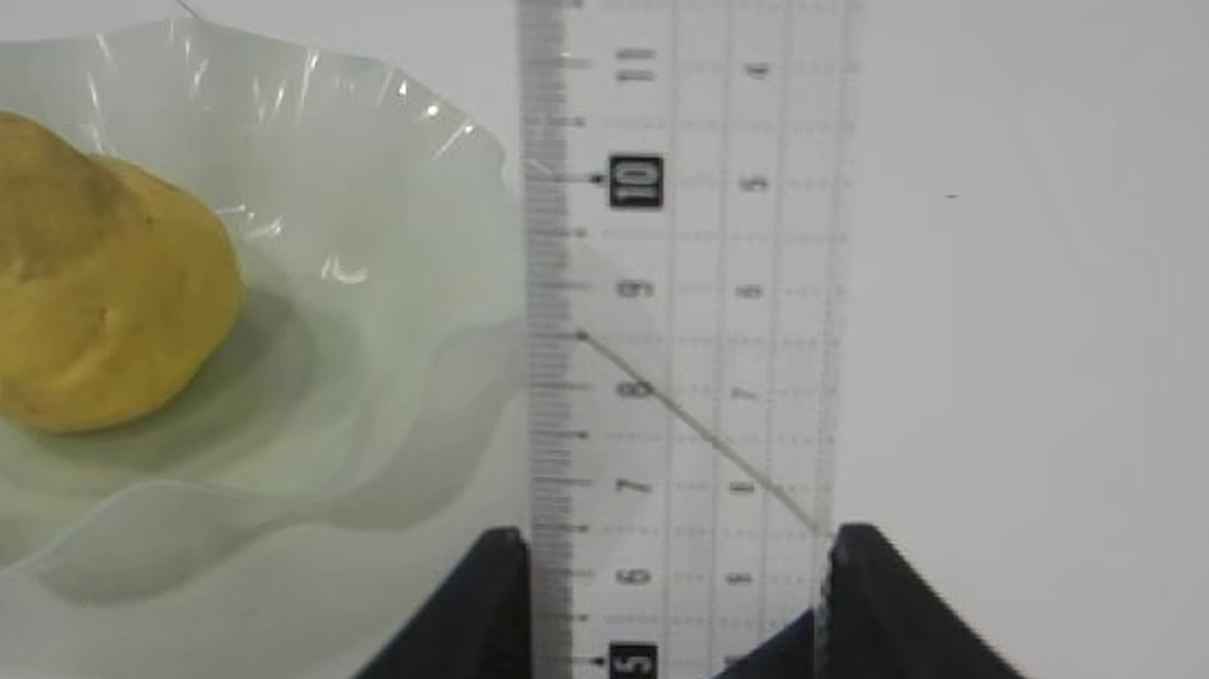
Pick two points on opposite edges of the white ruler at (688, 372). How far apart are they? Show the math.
Actual size ≈ 3.1 cm
Edge pixels: (533, 372), (835, 372)
Size in pixels = 835 - 533 = 302 px
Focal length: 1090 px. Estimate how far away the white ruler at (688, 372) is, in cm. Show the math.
Depth = focal length × actual size / size in pixels = 1090 × 3.1 / 302 = 11.2 cm
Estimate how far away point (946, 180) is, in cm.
44.7
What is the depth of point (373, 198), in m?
0.354
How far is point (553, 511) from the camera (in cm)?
11.5
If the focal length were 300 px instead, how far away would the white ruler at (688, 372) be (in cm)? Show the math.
Depth = focal length × actual size / size in pixels = 300 × 3.1 / 302 = 3.1 cm
